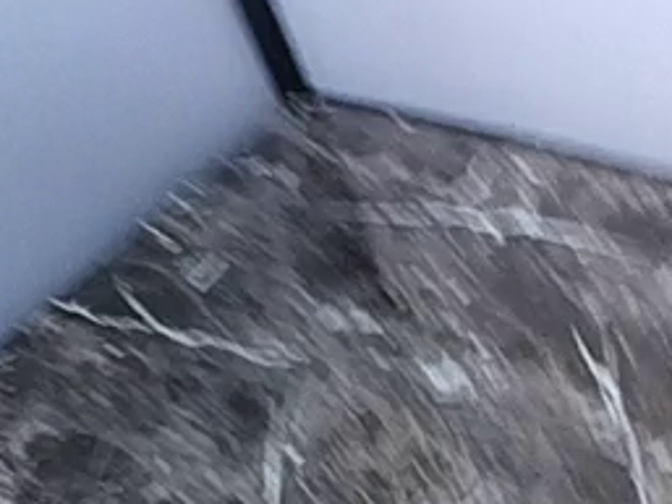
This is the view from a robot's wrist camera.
(1) camera to point <639, 481> distance pls
Solution: Roughly 491 millimetres.
(2) How far is it from point <278, 254> over to point <309, 487>?
Solution: Roughly 256 millimetres.
(3) Out of point <309, 487> and point <670, 118>, which one is the farther away?
Solution: Point <670, 118>.
(4) Between point <278, 254> and point <126, 152>, how much farther out is the latter?
Solution: Roughly 123 millimetres.
(5) which one is more distant point <312, 165> or point <194, 385>
Solution: Point <312, 165>.
